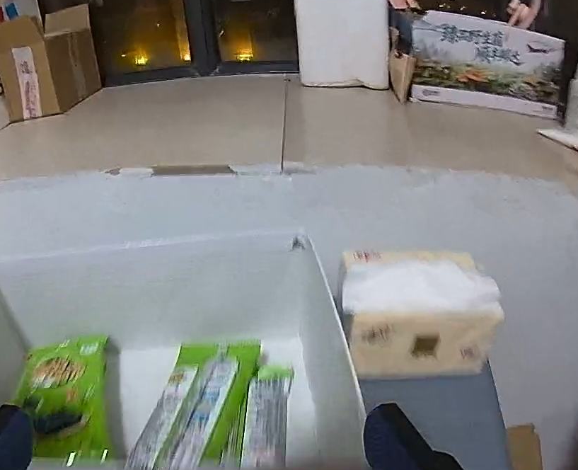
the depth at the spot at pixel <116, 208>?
47.0 cm

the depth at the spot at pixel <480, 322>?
32.8 cm

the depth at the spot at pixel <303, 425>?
31.6 cm

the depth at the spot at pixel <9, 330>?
34.1 cm

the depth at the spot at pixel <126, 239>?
49.1 cm

